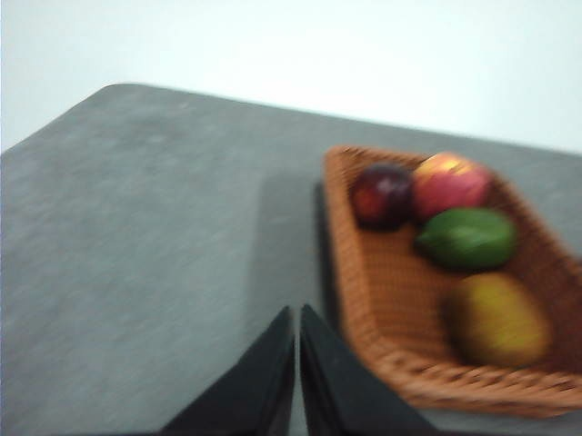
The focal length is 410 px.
### Someone wants to drag the wicker basket at x=383, y=300 to the golden fruit. Do they drag it right or left in the picture?
right

### Is the gripper's fingertip position past the wicker basket at x=383, y=300 after moving 80 millimeters forward?
no

